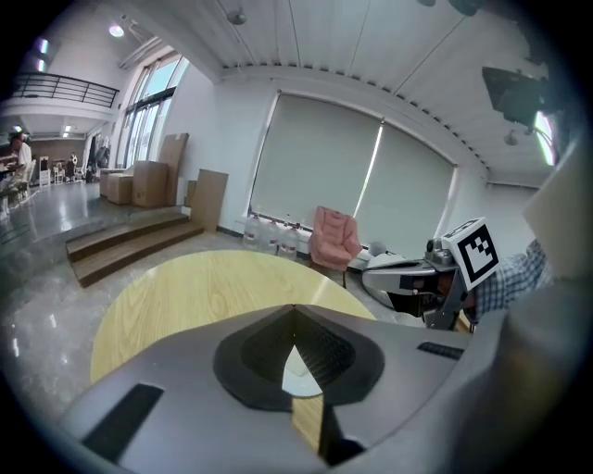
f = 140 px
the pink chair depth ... 177 cm
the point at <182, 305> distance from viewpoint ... 19 cm
